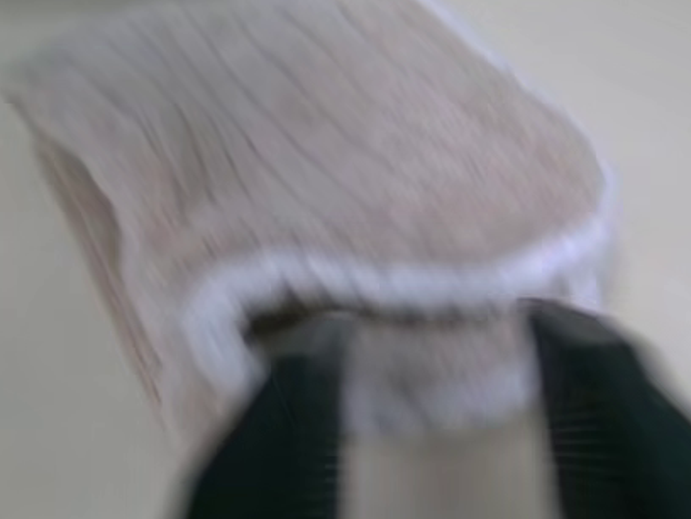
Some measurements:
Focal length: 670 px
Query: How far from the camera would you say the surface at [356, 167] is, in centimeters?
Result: That's 14.6 cm.
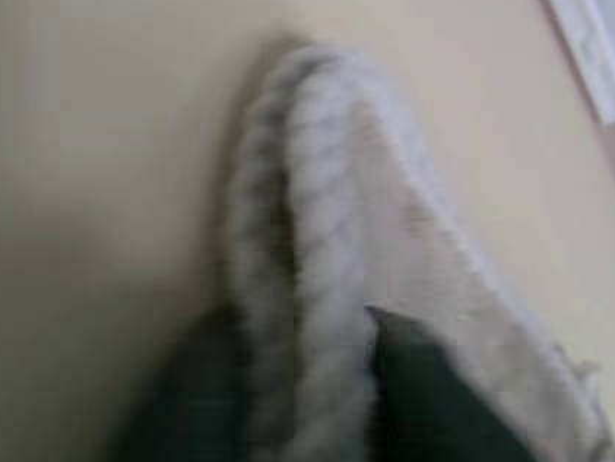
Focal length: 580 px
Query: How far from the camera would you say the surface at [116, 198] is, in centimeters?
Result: That's 8.2 cm.
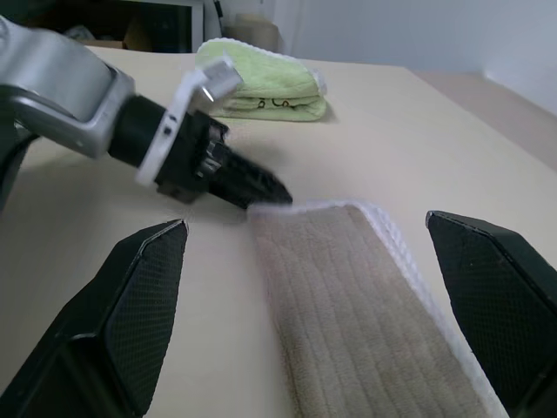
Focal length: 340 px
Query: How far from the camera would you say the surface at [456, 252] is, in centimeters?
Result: That's 8.7 cm.
